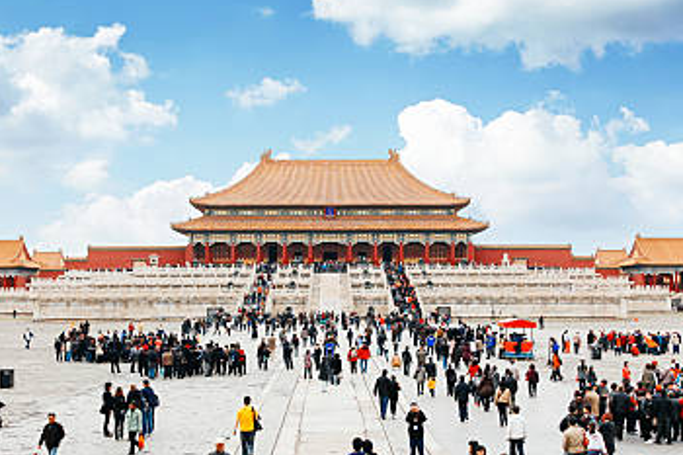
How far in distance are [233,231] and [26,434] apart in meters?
55.8

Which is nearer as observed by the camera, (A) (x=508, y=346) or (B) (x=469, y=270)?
(A) (x=508, y=346)

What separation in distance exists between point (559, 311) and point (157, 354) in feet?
100

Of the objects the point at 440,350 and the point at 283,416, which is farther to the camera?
the point at 440,350

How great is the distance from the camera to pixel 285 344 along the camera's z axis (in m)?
27.0

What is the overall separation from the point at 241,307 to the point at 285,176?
36.5m

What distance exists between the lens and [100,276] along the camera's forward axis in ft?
183

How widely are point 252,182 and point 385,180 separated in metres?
13.2

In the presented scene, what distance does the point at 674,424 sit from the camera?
14.3 metres

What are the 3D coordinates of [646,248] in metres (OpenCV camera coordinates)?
(28.29, 2.06, 73.34)

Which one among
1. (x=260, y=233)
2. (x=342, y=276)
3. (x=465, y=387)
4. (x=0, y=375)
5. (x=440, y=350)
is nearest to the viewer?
(x=465, y=387)

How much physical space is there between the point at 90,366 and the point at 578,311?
103 feet

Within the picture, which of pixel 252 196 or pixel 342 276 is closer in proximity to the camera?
pixel 342 276

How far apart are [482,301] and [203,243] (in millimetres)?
31154

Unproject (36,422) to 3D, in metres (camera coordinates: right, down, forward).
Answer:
(-6.39, 4.08, 16.05)

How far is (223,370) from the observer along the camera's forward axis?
80.3 ft

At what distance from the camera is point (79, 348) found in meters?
28.8

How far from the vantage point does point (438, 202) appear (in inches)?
2876

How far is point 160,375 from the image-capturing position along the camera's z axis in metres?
24.5

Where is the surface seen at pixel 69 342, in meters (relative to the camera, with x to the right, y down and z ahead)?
(-11.20, 4.74, 31.86)

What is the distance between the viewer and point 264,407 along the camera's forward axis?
57.7ft

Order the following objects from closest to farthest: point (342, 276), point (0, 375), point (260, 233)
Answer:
point (0, 375) → point (342, 276) → point (260, 233)

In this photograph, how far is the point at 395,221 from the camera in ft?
233
